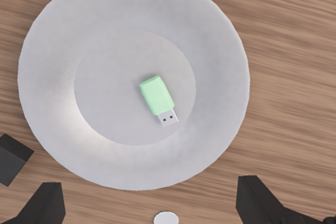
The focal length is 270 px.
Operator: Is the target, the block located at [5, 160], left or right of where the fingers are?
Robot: left
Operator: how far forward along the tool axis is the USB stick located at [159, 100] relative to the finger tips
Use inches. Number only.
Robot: 3.3
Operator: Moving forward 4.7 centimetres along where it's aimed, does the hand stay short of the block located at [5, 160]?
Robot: Yes.
